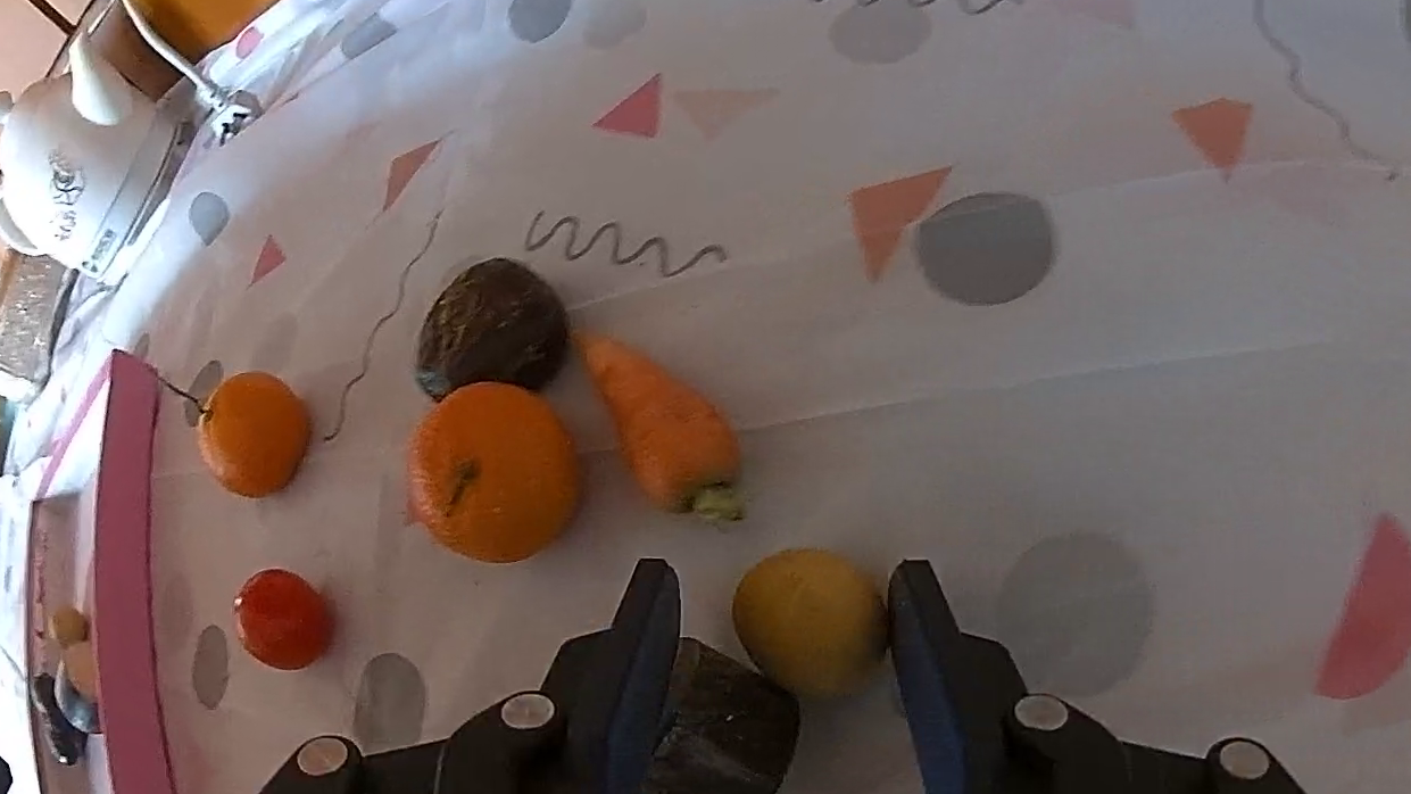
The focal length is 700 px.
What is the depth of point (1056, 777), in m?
0.06
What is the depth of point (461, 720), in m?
0.14
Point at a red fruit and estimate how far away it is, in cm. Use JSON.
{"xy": [282, 618], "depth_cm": 14.8}
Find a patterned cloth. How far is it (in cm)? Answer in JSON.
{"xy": [1160, 185], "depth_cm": 13.7}
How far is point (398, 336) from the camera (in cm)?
19.6
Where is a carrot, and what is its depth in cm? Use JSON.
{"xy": [680, 448], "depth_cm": 13.5}
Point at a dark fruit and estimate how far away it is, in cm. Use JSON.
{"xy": [497, 324], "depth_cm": 15.8}
